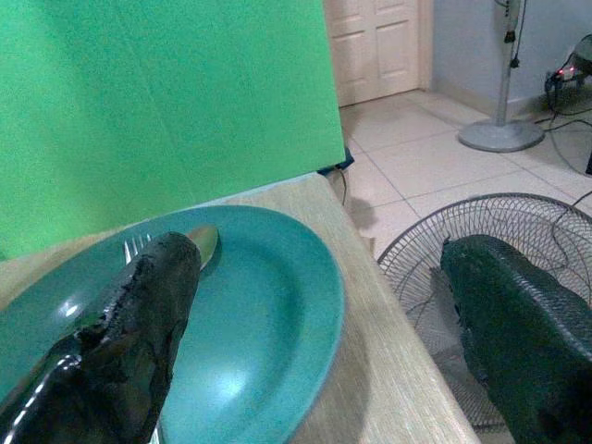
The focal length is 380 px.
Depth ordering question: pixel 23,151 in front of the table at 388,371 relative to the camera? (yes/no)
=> No.
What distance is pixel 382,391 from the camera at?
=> 188 mm.
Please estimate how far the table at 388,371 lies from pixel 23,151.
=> 355 mm.
